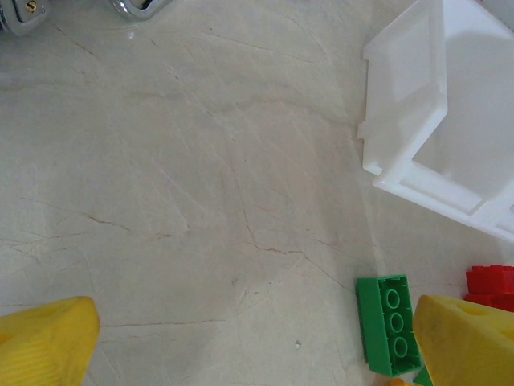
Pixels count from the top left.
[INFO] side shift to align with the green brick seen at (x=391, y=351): Right 9.4 centimeters.
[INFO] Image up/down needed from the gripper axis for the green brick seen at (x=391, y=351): Down.
